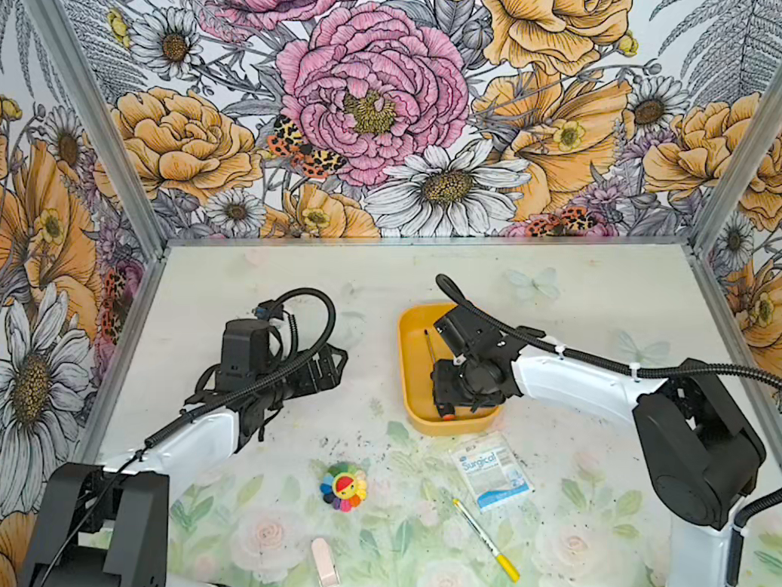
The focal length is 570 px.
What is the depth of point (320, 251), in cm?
124.2
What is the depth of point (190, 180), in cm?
115.8
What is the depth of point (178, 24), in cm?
92.0
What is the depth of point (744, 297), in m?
1.131
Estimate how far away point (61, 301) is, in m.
0.940
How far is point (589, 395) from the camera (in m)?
0.599
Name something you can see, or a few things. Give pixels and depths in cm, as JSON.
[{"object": "pink eraser block", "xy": [320, 551], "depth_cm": 80.5}, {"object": "colourful round fidget toy", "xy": [343, 487], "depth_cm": 88.0}, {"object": "blue white sachet packet", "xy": [493, 478], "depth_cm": 90.5}, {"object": "small yellow-handled screwdriver", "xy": [507, 569], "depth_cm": 81.5}]
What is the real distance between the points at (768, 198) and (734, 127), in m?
0.145
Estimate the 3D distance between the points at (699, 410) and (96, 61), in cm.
103.6
